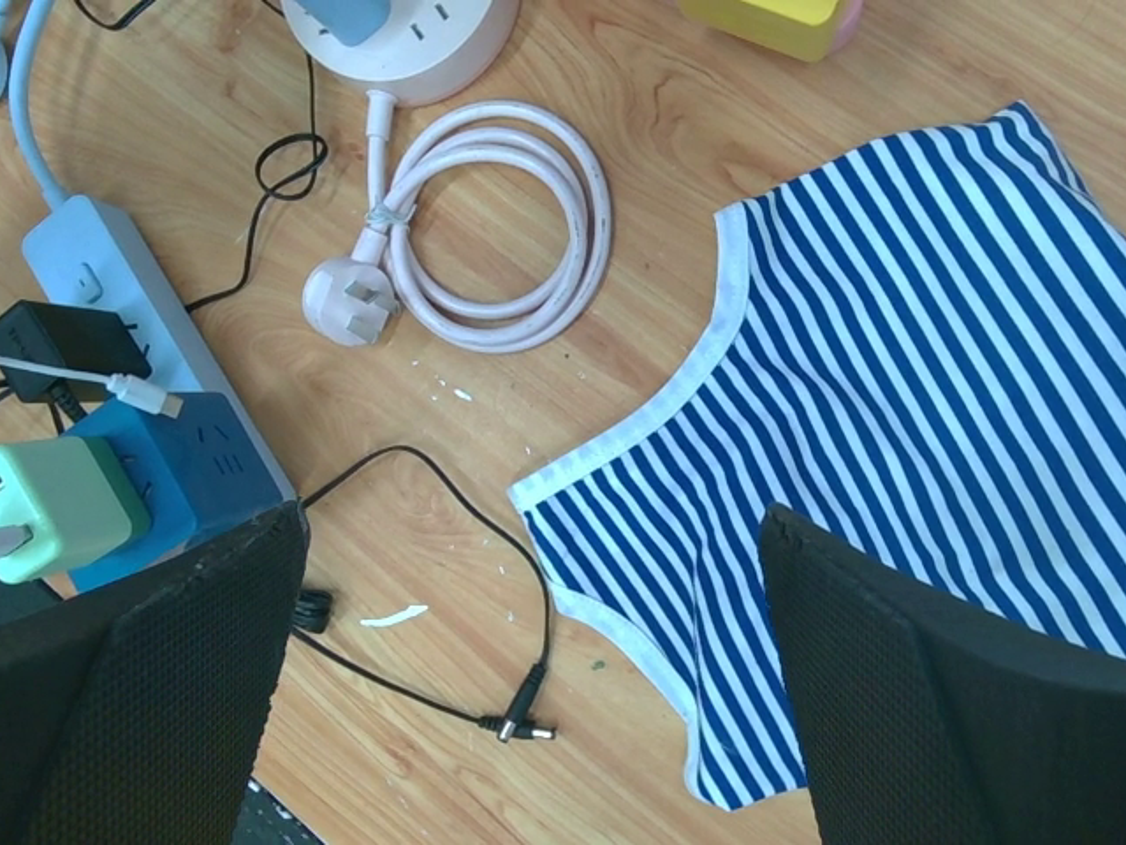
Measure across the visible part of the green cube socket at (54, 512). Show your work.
Physical span ≈ 4.3 cm
Edges: (15, 444), (83, 563)
Apparent span = sqrt((83 - 15)^2 + (563 - 444)^2) = 137 px
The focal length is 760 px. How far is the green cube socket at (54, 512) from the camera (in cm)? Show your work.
Depth = focal length * physical span / apparent span = 760 * 4.3 / 137 = 23.9 cm
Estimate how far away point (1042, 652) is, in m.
0.076
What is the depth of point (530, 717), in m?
0.337
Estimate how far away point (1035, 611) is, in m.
0.268
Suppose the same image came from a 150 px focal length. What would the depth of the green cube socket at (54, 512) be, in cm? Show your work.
Depth = focal length * physical span / apparent span = 150 * 4.3 / 137 = 4.7 cm
